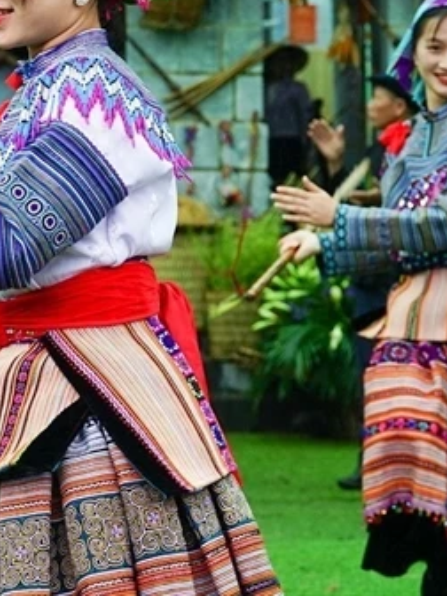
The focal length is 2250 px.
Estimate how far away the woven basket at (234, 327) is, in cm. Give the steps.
Opposite edges: (231, 293), (231, 361)
True size ≈ 37.3 cm
Size in the image = 361 − 293 = 68 px
Depth = focal length × true size / size in the image = 2250 × 37.3 / 68 = 1234.2 cm
